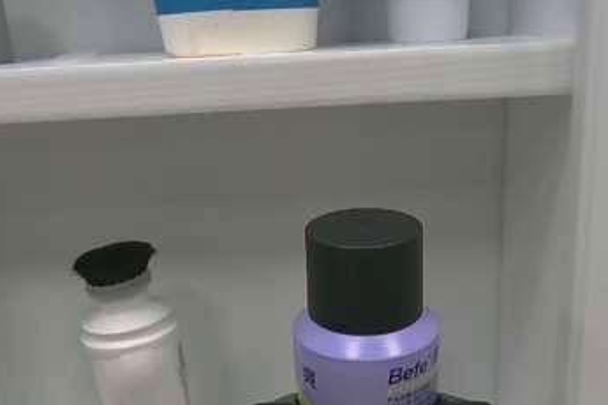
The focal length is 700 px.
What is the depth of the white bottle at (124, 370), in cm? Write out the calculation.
Physical span: about 3.8 cm
Edge pixels: (92, 379), (182, 354)
Span in the image = sqrt((182 - 92)^2 + (379 - 354)^2) = 93 px
Distance = focal length * physical span / span in the image = 700 * 3.8 / 93 = 28.6 cm
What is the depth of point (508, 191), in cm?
32.4
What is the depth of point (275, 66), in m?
0.226
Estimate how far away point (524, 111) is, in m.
0.289
